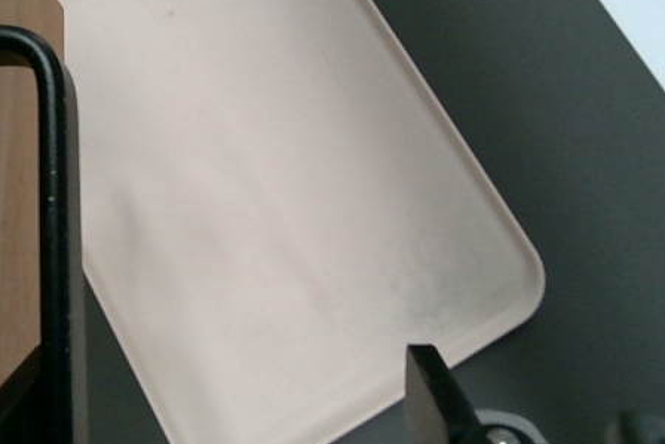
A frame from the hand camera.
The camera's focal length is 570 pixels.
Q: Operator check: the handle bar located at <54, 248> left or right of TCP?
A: left
